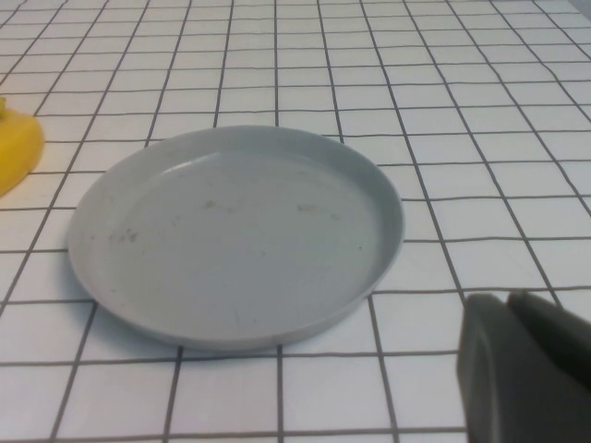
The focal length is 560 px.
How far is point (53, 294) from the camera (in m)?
0.31
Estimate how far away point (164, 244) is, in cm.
33.4
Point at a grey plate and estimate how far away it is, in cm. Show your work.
Pixel: (232, 234)
Endpoints: (66, 238), (403, 238)
Span in pixels = 403 - 66 = 337 px
True span ≈ 18.8 cm
Depth = focal length × true span / span in pixels = 560 × 18.8 / 337 = 31.2 cm
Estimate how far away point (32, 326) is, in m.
0.29
